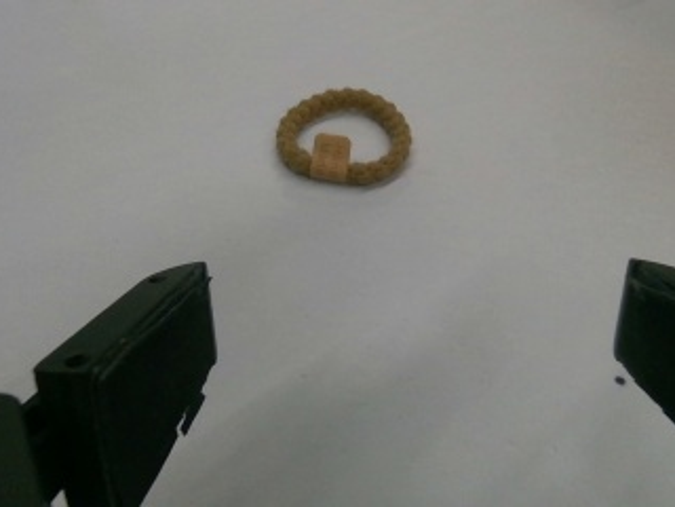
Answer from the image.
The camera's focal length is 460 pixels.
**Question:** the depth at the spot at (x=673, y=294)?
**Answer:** Its depth is about 74 millimeters.

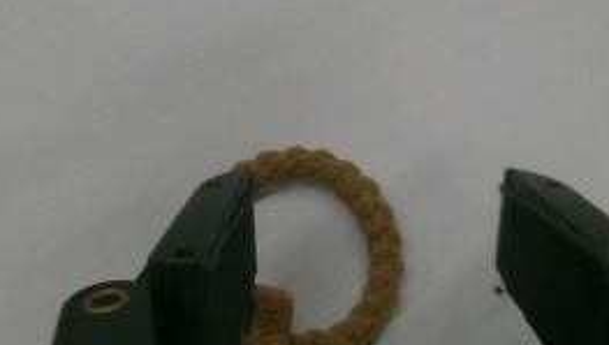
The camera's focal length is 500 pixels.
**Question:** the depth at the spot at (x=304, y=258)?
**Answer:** Its depth is about 129 millimeters.

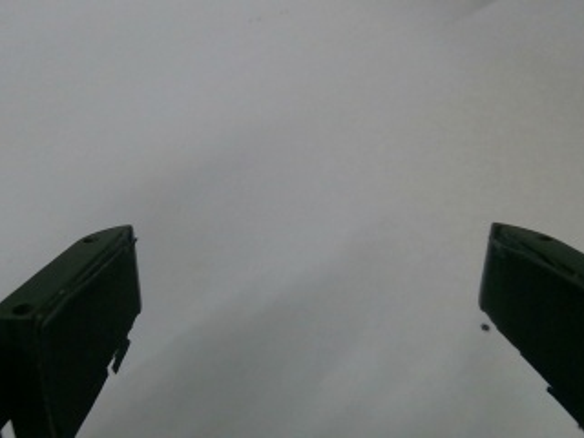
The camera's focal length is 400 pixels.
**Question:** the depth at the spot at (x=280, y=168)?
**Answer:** Its depth is about 175 millimeters.

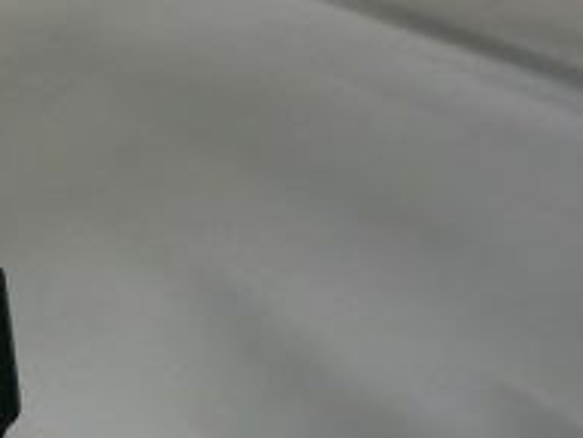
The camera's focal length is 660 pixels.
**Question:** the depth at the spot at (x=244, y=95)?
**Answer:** Its depth is about 195 millimeters.

